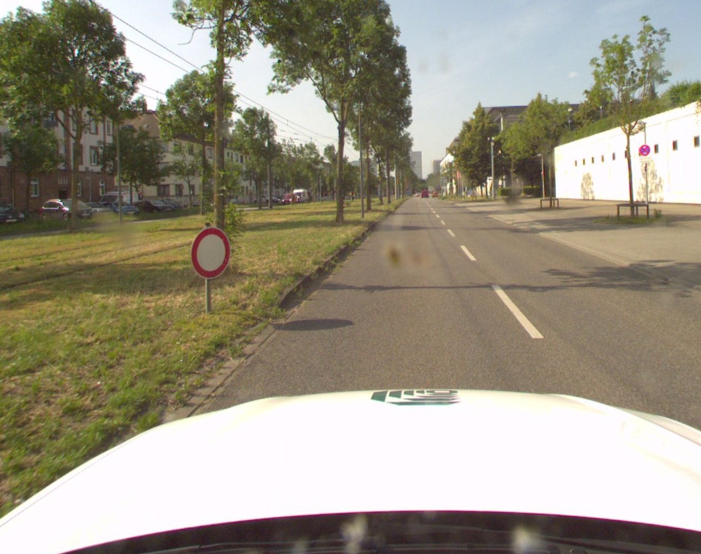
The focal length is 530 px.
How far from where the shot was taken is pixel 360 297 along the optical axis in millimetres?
7810

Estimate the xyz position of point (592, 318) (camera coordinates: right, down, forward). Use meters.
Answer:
(2.82, 0.48, 6.01)

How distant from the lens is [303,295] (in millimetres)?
7873

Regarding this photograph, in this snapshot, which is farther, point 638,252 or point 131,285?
point 638,252

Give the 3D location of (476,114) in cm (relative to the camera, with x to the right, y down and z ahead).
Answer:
(1582, -1987, 6251)

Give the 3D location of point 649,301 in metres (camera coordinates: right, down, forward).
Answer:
(4.08, 0.34, 6.93)

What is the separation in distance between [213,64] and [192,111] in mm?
26668

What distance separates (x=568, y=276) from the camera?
9045 mm

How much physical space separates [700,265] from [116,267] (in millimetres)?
10986

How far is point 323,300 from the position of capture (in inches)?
300

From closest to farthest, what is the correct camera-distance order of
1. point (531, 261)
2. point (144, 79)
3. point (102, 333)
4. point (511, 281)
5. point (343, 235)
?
point (102, 333), point (511, 281), point (531, 261), point (343, 235), point (144, 79)

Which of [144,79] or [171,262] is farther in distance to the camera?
[144,79]

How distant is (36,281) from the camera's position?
976cm

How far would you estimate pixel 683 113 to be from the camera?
2673cm

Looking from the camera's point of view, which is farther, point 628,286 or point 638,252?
point 638,252

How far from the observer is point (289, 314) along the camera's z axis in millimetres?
6823

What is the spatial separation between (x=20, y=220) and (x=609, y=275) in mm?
33585

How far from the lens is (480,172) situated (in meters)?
61.6

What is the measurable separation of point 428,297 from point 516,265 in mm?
3760

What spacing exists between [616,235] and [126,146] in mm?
43845

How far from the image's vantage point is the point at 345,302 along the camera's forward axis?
24.4 feet

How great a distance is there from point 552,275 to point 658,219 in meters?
12.5

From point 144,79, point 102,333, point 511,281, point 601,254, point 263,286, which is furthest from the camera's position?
point 144,79
